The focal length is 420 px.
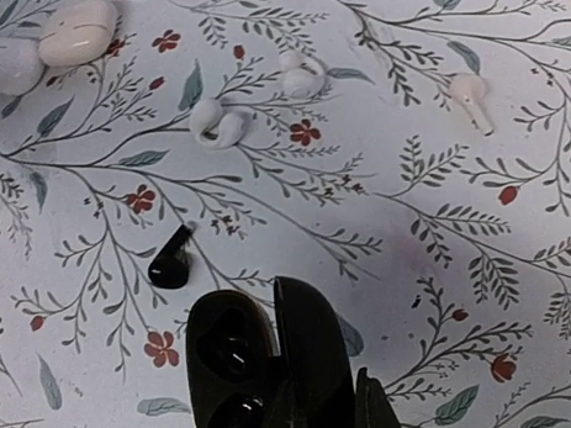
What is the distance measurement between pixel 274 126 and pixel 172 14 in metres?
0.107

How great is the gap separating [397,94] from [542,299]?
12.0 centimetres

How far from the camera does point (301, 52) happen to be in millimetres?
211

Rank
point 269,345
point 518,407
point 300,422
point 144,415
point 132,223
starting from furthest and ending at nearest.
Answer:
1. point 132,223
2. point 144,415
3. point 518,407
4. point 269,345
5. point 300,422

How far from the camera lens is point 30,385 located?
19.0 cm

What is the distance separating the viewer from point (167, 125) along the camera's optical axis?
212 mm

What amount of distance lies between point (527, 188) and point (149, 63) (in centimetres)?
21.3

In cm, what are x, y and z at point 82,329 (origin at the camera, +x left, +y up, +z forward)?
(10.4, -6.0, 19.3)

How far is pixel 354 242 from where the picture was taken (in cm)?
18.3

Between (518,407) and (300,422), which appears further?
(518,407)

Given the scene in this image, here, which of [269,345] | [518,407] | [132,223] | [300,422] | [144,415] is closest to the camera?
[300,422]

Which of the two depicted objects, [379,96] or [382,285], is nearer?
[382,285]

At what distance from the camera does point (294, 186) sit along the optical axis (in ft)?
0.633

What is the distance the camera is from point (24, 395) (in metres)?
0.189

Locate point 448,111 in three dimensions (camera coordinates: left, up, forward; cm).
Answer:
(-7.9, 5.0, 19.0)

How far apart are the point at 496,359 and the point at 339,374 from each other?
0.110m

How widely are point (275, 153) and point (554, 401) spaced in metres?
0.176

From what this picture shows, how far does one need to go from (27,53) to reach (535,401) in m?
0.337

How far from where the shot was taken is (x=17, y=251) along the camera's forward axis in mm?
209

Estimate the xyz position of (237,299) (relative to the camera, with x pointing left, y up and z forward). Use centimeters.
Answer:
(1.3, -2.3, 11.1)

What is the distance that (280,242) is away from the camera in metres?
0.188

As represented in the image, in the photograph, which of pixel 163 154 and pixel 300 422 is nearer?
pixel 300 422

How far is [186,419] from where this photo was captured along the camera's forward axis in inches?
6.88
